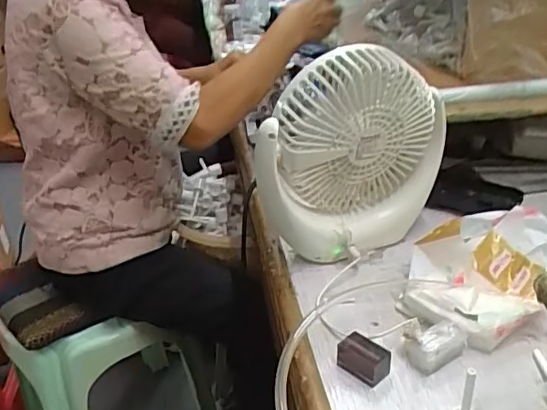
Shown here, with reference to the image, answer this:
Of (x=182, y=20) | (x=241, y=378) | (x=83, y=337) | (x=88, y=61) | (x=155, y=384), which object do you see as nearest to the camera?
(x=88, y=61)

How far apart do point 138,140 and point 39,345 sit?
1.258ft

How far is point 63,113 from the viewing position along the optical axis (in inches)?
32.12

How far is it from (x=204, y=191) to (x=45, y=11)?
415mm

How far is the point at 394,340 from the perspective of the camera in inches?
19.71

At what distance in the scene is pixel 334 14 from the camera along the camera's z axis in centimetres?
88.0

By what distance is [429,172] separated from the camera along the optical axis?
0.61m

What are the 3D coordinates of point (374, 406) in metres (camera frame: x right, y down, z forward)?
(0.079, 0.158, 0.451)

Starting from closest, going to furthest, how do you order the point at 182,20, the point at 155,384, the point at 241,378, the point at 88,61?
the point at 88,61
the point at 241,378
the point at 155,384
the point at 182,20

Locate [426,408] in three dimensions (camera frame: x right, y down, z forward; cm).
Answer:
(11.8, 15.7, 44.5)

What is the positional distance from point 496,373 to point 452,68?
44.3cm

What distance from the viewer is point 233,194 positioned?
1033mm

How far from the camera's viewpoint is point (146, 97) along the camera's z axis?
0.73 meters

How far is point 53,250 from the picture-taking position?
0.92 meters

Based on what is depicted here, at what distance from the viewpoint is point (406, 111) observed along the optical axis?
22.20 inches

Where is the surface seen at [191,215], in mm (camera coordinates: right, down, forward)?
(-147, 19, 1028)

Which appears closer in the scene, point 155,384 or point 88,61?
point 88,61

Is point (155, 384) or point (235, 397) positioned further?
point (155, 384)

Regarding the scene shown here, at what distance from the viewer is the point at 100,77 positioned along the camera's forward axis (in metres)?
0.74

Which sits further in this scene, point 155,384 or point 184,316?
point 155,384

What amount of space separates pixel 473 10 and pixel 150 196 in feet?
1.78

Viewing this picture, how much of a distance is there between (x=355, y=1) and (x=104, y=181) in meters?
0.73

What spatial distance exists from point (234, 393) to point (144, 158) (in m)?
0.68
